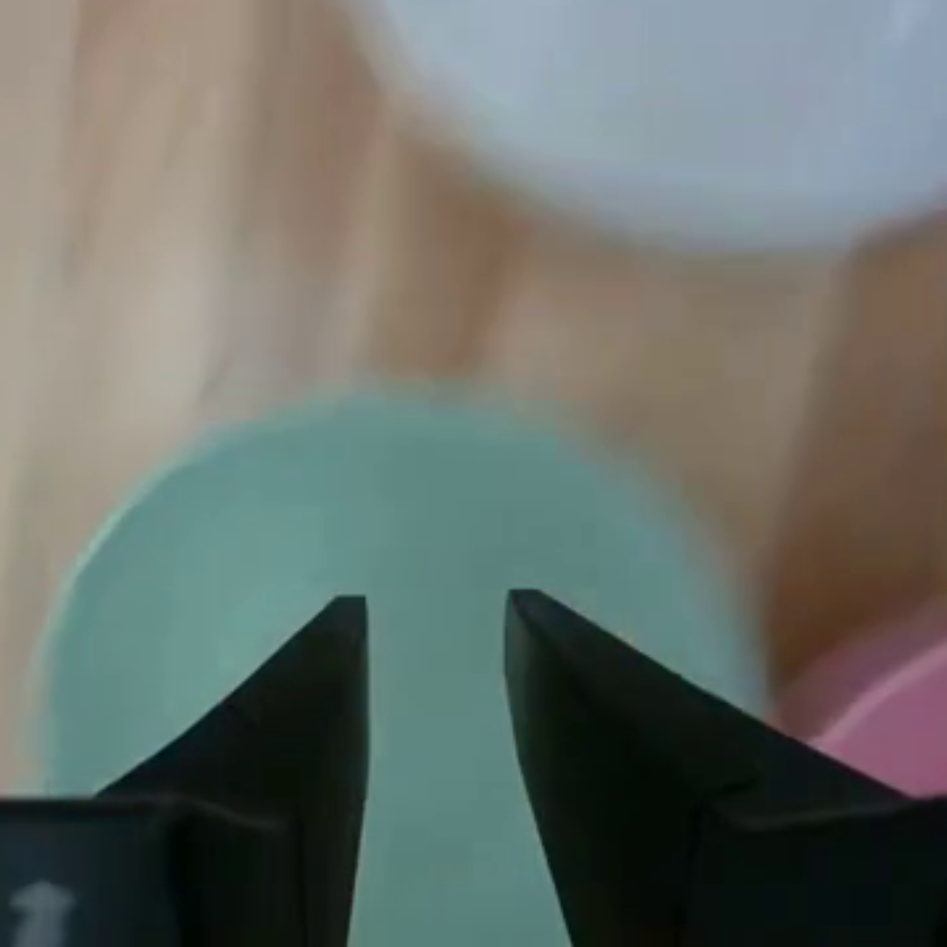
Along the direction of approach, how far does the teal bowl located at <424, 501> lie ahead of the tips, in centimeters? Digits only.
8.8

